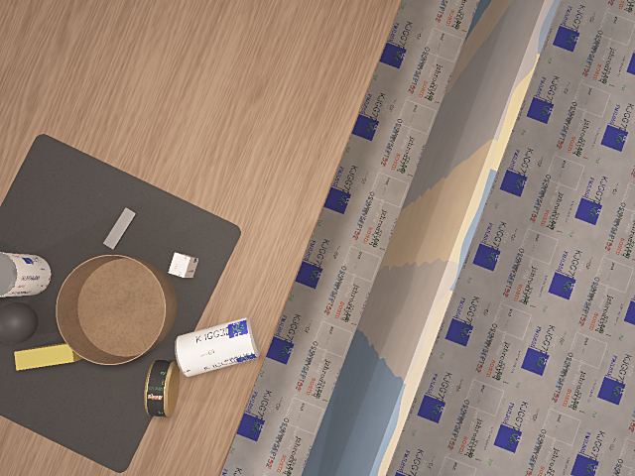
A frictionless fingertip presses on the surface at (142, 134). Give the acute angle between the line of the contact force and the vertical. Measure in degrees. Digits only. 0
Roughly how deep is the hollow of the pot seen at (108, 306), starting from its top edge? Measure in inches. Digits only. 3.0
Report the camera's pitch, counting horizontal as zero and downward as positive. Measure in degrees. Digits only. 86
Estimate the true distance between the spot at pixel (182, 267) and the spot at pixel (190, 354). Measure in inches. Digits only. 5.3
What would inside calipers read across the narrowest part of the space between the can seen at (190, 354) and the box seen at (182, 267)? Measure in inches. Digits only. 3.3
